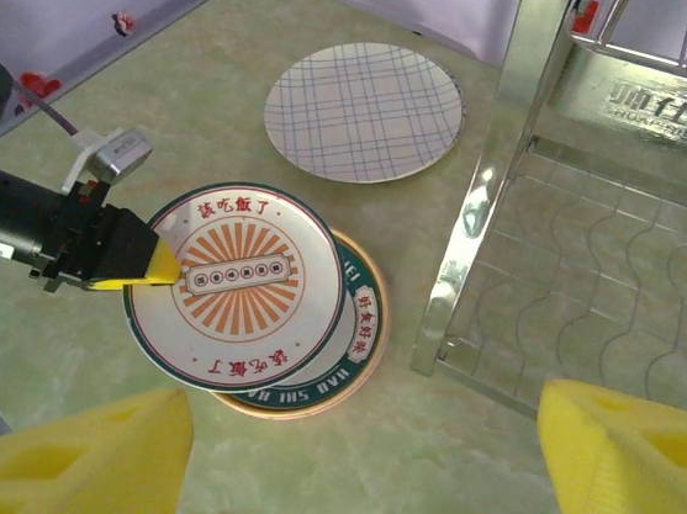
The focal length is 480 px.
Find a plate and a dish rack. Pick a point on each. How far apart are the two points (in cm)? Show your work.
Plate: at (362, 112), depth ≈ 63.0 cm
Dish rack: at (595, 261), depth ≈ 51.3 cm
Offset in the image plane ≈ 31.0 cm
Depth offset = 63.0 − 51.3 = 11.7 cm
Total distance = √(offset in the image plane² + depth offset²) = √(31.0² + 11.7²) = 33.1 cm
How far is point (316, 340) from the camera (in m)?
0.387
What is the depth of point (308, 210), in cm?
42.5
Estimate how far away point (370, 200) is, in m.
0.570
